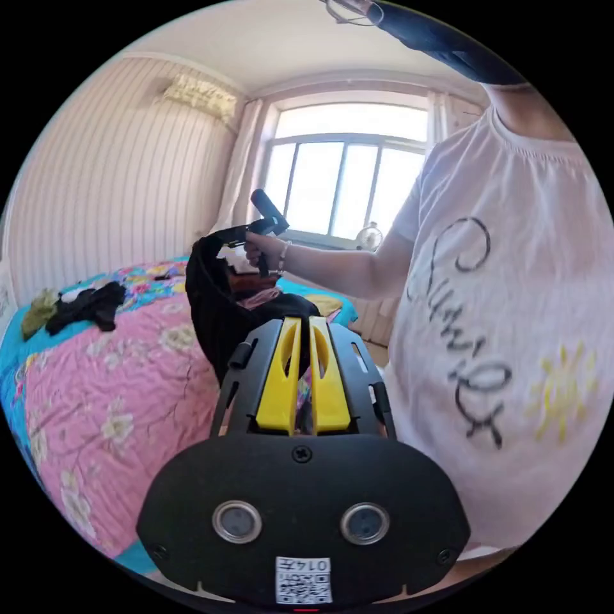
Can you tell me which is farther away, point (167, 365) or point (188, 249)? Answer in a sentence.
Answer: Point (188, 249) is further away.
How far is point (332, 307) from me, looking through this camera? [metres] Tell me briefly.
Answer: Around 1.12 metres.
From this vantage point, how far off is point (281, 183)? [metres] Answer in a sentence.
Answer: It's 2.00 metres away.
If I'm looking through this camera, how far away is point (268, 178)? [metres] Tell me briefly.
Answer: Estimated at 2.01 metres.
From the camera's point of view, is point (199, 363) or point (338, 178) farther away? Answer in a sentence.
Answer: Point (338, 178) is further.
What is the Euclidean distance between point (338, 178) and point (199, 363)? [metres] Tell me briefly.
Answer: 2.16 metres
